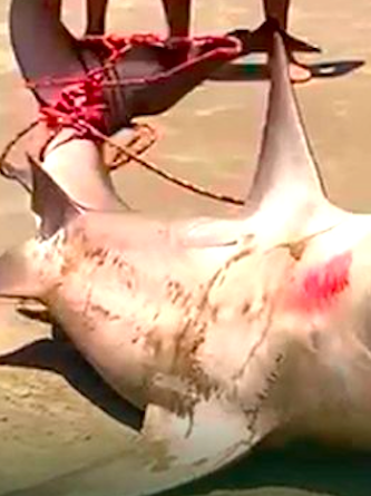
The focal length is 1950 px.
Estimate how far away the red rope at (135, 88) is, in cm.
353.9
